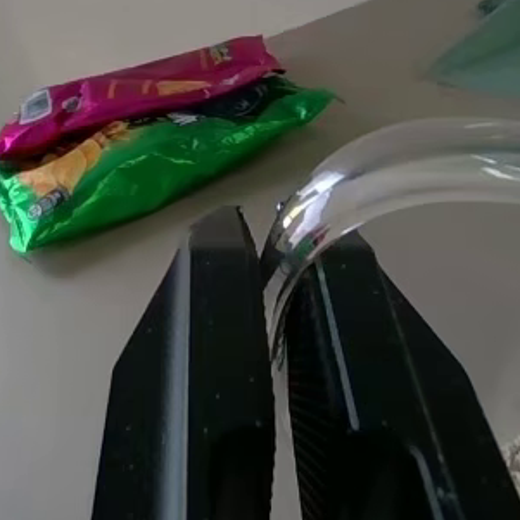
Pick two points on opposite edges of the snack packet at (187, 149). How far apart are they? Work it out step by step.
True size ≈ 19.9 cm
Edges: (0, 208), (323, 107)
Size in the image = √((323 − 0)² + (208 − 107)²) = 338 px
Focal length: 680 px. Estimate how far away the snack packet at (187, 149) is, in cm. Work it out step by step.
Depth = focal length × true size / size in the image = 680 × 19.9 / 338 = 40.0 cm
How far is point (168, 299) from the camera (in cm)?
7.1
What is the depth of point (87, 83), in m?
0.455
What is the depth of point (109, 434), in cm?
6.1
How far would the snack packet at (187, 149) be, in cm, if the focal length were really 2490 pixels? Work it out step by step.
Depth = focal length × true size / size in the image = 2490 × 19.9 / 338 = 146.6 cm
